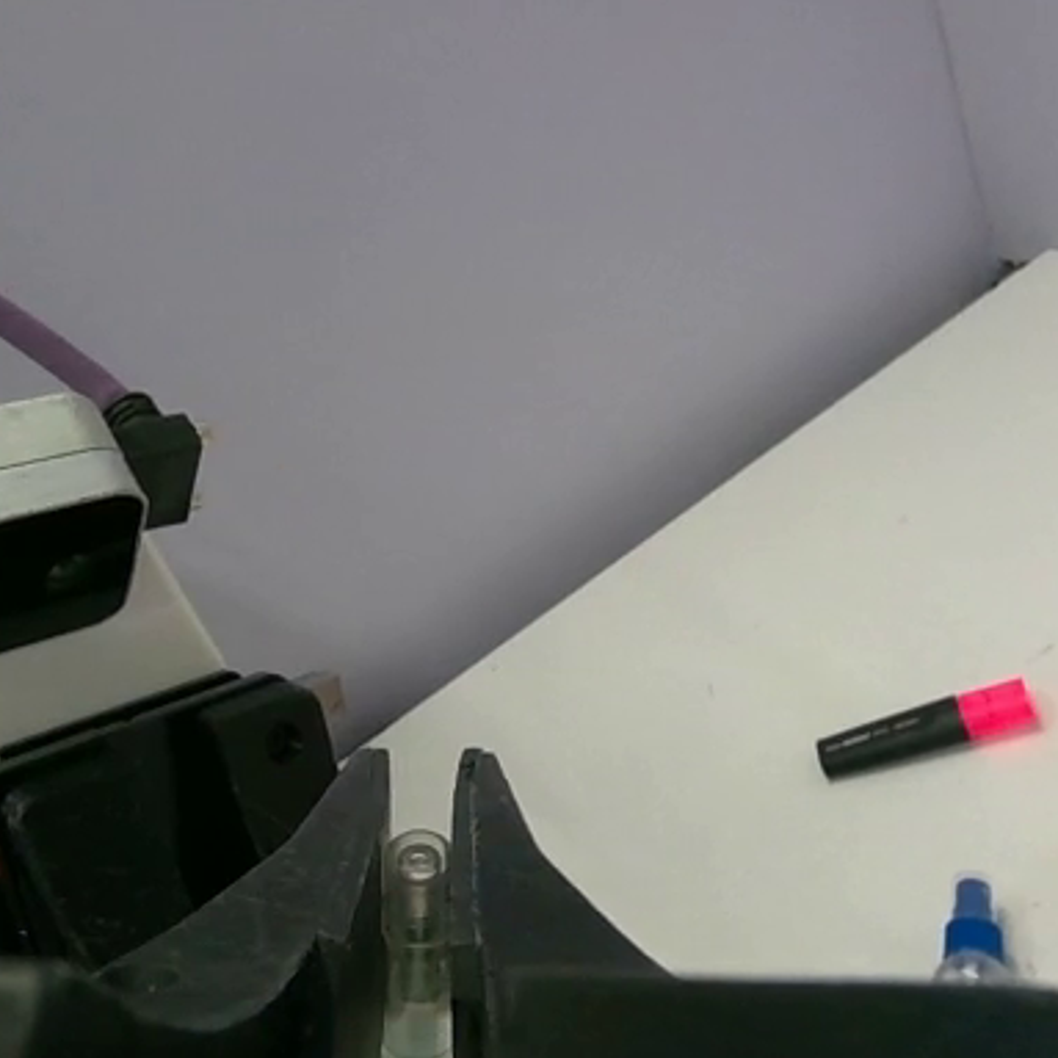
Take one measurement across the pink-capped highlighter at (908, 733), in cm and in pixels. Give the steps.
Real size ≈ 10.7 cm
Edges: (818, 756), (1038, 702)
Size in pixels = √((1038 − 818)² + (756 − 702)²) = 227 px
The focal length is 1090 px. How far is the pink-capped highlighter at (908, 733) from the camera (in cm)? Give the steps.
Distance = focal length × real size ÷ size in pixels = 1090 × 10.7 ÷ 227 = 51.4 cm
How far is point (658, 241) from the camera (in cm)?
76.9
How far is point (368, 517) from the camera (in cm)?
76.8
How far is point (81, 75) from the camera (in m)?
0.598
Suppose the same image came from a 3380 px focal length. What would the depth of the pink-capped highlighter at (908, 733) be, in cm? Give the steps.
Distance = focal length × real size ÷ size in pixels = 3380 × 10.7 ÷ 227 = 159.3 cm
